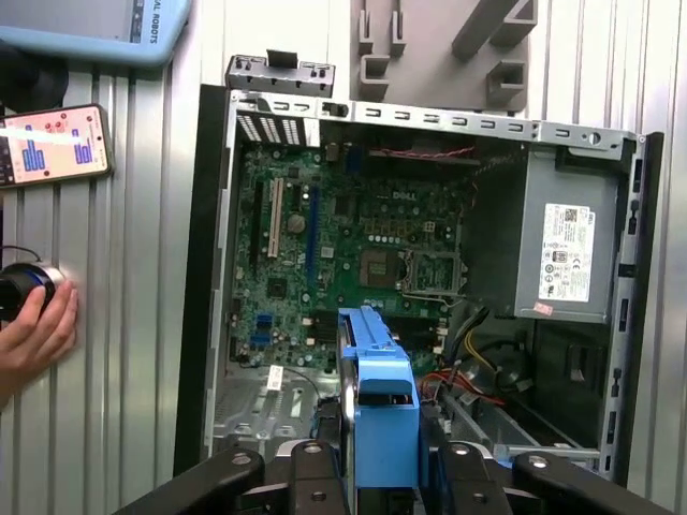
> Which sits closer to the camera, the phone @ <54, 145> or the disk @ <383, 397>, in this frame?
the disk
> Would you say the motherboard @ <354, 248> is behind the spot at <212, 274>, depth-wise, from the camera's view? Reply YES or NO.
YES
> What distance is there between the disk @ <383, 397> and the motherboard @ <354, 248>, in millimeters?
346 mm
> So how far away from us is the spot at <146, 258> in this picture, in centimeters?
48.7 cm
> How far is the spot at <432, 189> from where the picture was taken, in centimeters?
48.3 cm
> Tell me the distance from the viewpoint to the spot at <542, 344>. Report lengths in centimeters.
48.5 cm
